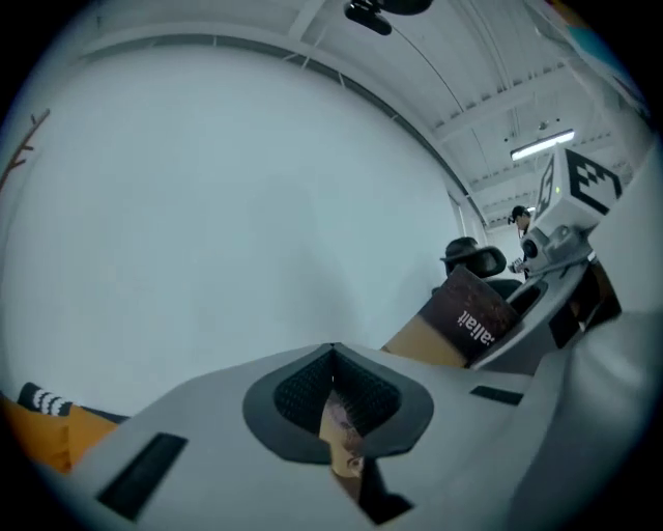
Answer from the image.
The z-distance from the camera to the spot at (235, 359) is 361 millimetres.
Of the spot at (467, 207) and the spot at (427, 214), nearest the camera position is the spot at (427, 214).
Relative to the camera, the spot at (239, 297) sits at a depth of 403 millimetres.
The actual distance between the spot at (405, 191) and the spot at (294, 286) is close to 1040 millimetres.
